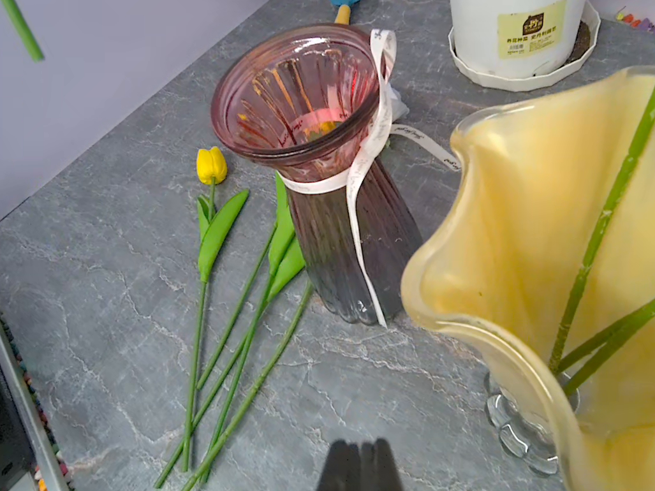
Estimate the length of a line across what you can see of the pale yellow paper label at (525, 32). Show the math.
True size ~ 6.3 cm
Opposite edges: (498, 39), (563, 23)
Apparent size = sqrt((563 - 498)**2 + (39 - 23)**2) = 67 px
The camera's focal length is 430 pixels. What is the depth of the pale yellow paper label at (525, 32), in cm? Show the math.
Depth = focal length * true size / apparent size = 430 * 6.3 / 67 = 40.4 cm
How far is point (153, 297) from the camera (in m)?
0.45
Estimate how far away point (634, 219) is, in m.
0.19
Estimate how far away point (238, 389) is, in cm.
37.8
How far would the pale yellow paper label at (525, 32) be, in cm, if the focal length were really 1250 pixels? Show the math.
Depth = focal length * true size / apparent size = 1250 * 6.3 / 67 = 117.5 cm
